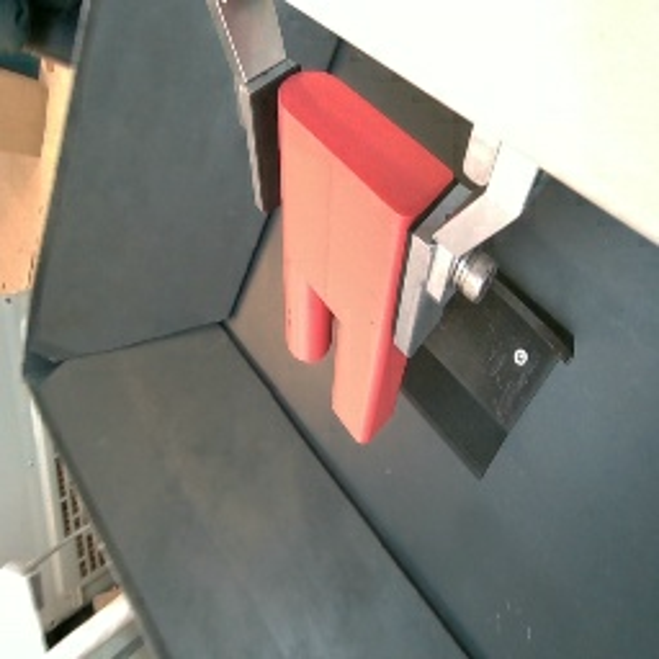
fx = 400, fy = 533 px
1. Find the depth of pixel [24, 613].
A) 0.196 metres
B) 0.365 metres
B
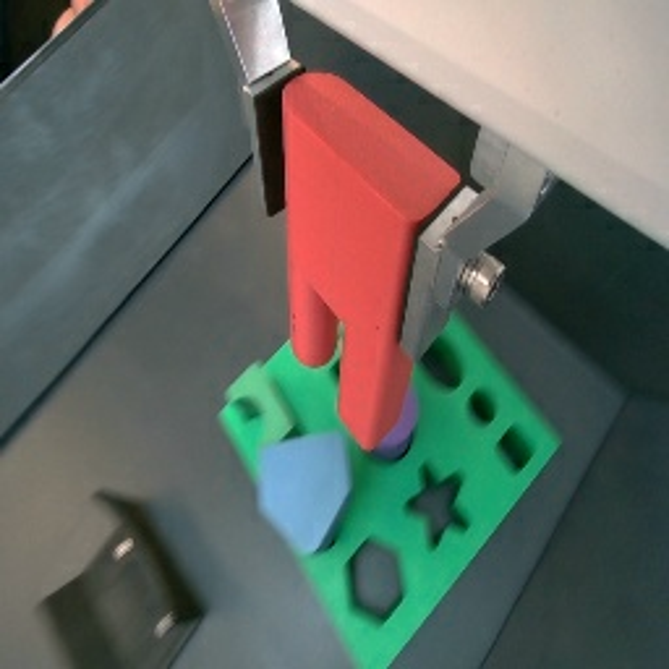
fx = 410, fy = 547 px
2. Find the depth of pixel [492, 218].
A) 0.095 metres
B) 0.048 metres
A
